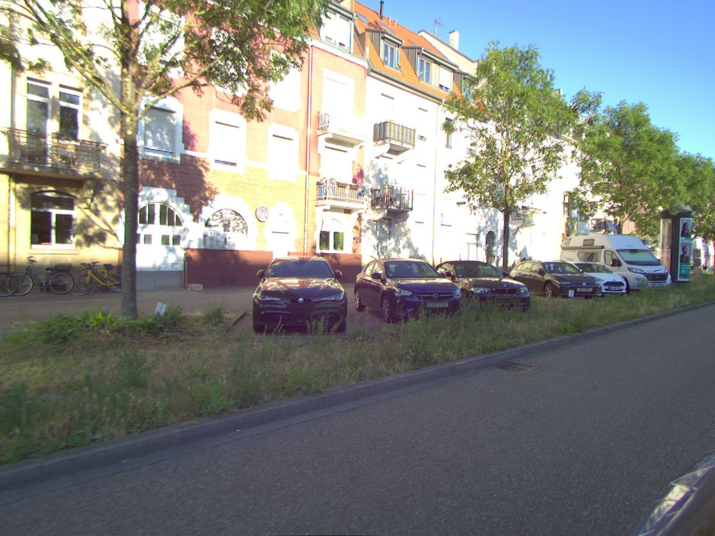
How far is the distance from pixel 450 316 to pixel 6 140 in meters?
13.3

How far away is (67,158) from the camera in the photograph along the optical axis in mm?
13381

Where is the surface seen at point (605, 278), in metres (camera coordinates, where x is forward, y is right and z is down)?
(18.66, 9.98, 0.41)

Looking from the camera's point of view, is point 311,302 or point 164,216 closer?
point 311,302

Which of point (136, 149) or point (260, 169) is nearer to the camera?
point (136, 149)

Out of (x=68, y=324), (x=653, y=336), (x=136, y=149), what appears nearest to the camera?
(x=68, y=324)

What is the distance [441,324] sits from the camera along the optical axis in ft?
28.1

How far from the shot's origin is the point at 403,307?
28.2 feet

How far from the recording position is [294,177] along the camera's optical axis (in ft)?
66.3

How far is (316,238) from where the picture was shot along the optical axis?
833 inches

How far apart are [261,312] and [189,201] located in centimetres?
1066

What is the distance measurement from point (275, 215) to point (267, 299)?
12161 millimetres

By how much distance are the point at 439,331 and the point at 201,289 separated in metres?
11.2

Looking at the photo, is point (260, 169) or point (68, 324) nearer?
point (68, 324)

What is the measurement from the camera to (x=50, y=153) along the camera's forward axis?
13.7 meters

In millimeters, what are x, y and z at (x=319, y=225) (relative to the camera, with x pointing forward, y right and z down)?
(21294, -1852, -1983)

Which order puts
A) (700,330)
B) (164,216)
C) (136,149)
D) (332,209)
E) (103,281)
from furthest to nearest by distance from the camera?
(332,209), (164,216), (103,281), (700,330), (136,149)

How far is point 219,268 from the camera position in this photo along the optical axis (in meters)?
17.7

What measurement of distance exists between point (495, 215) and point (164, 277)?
23.8 meters

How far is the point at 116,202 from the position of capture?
15075mm

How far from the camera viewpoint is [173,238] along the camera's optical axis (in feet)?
55.1

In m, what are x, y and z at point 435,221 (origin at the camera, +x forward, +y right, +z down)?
(27.62, 4.79, -2.75)

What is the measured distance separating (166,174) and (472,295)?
1233cm
